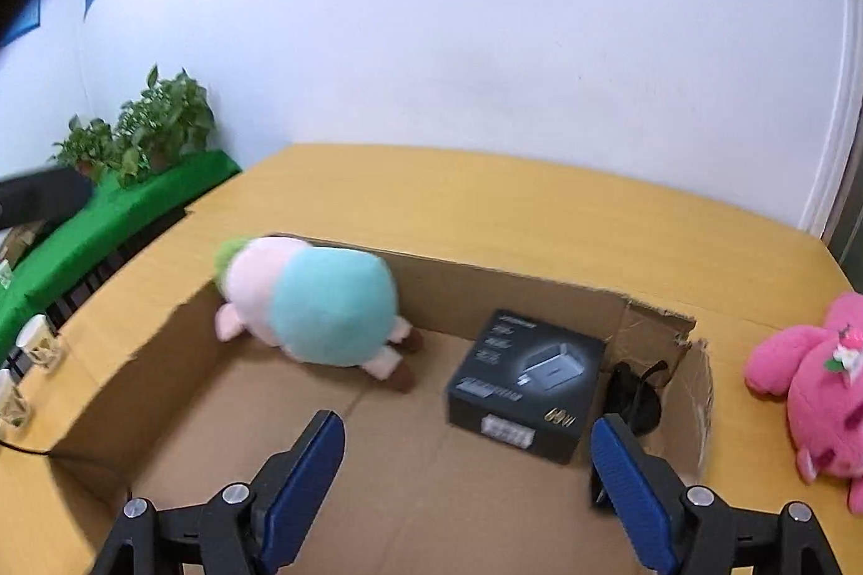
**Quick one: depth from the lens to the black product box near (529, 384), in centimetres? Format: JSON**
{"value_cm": 26.2}

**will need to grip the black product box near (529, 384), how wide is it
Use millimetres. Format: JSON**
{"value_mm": 99}

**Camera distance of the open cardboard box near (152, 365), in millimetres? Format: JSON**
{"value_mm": 262}

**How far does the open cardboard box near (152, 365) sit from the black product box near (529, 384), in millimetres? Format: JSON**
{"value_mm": 337}

